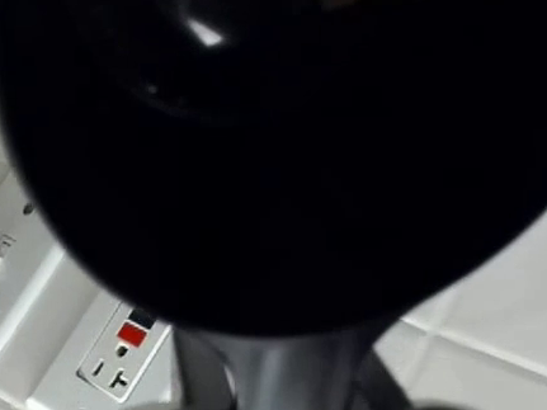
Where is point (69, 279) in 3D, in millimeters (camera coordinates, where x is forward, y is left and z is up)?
(498, 112, -41)

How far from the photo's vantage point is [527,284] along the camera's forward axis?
37.0 cm

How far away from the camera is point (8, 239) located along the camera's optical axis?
0.526 meters

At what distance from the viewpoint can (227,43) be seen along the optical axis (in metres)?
0.160

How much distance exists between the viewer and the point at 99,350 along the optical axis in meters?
0.465

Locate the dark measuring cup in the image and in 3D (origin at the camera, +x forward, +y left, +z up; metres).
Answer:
(301, 208), at (0.156, -0.004, -0.001)

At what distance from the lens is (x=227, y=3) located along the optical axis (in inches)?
6.18

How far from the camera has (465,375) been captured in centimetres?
36.0

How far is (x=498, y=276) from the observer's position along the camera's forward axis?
14.79 inches

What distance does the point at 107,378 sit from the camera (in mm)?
453
